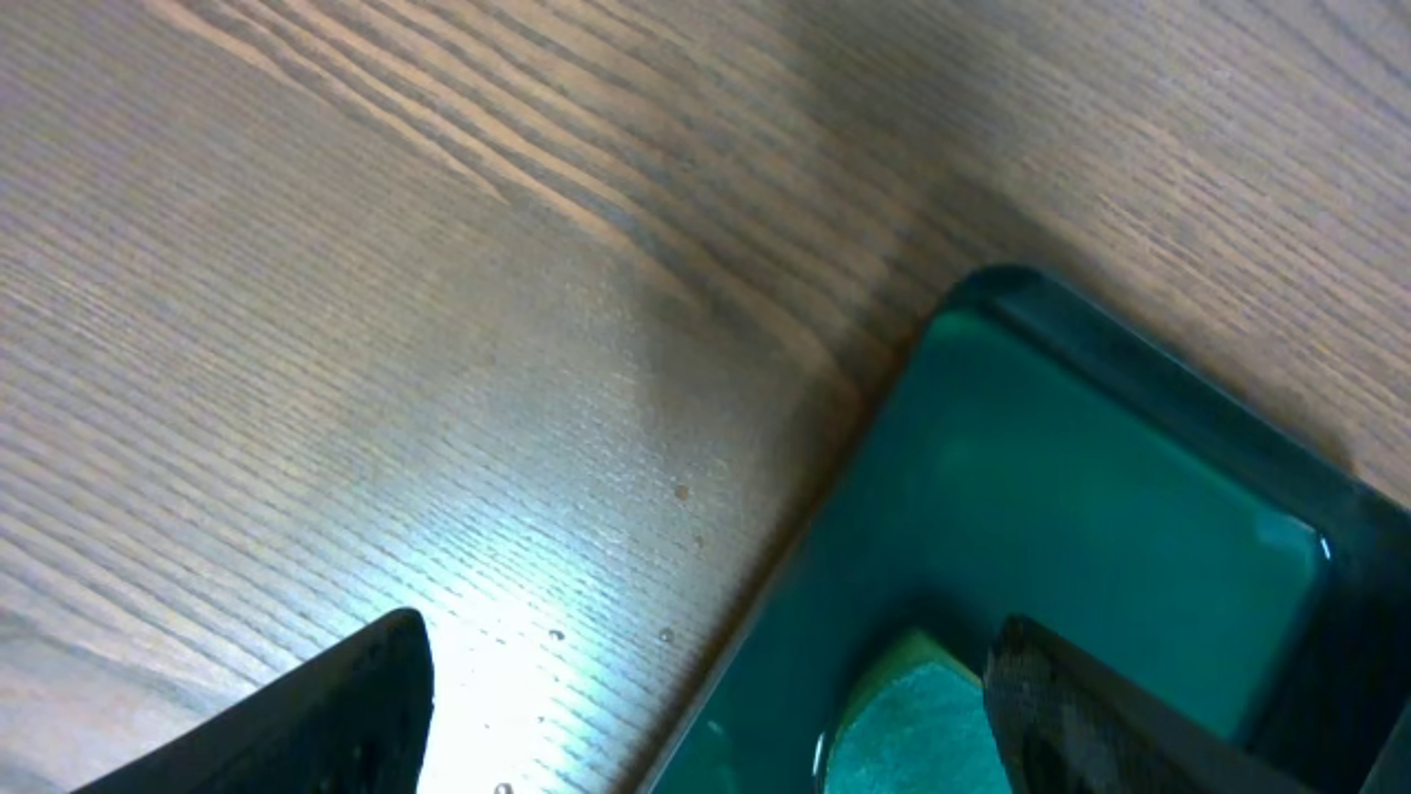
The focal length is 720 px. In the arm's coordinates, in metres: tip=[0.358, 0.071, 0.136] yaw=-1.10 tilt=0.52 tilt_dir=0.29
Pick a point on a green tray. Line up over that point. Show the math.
Green tray: pixel (1070, 492)
Spot straight below the gripper: (662, 522)
Gap right in the picture ≈ 0.143 m
Gap up in the picture ≈ 0.010 m
Picture right, in the arm's axes = (cos(yaw), sin(yaw)) = (cos(-1.10), sin(-1.10)) = (0.454, -0.891)
Picture up, in the arm's axes = (-sin(yaw), cos(yaw)) = (0.891, 0.454)
Move = gap right · picture right + gap up · picture up = 0.143 · (0.454, -0.891) + 0.010 · (0.891, 0.454) = (0.074, -0.123) m
Target = tip + move = (0.358, 0.071) + (0.074, -0.123) = (0.432, -0.052) m
Length of the move = √(0.074² + (-0.123)²) = 0.144 m
Lined up before the move (within 0.02 m)? 0.144 ≥ 0.02, so no
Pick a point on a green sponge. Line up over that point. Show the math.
Green sponge: pixel (913, 742)
Spot straight below the gripper: (662, 522)
Gap right in the picture ≈ 0.076 m
Gap up in the picture ≈ -0.063 m
Picture right, in the arm's axes = (cos(yaw), sin(yaw)) = (cos(-1.10), sin(-1.10)) = (0.454, -0.891)
Picture up, in the arm's axes = (-sin(yaw), cos(yaw)) = (0.891, 0.454)
Move = gap right · picture right + gap up · picture up = 0.076 · (0.454, -0.891) + (-0.063) · (0.891, 0.454) = (-0.022, -0.096) m
Target = tip + move = (0.358, 0.071) + (-0.022, -0.096) = (0.336, -0.025) m
Length of the move = √((-0.022)² + (-0.096)²) = 0.098 m
Lined up before the move (within 0.02 m)? 0.098 ≥ 0.02, so no
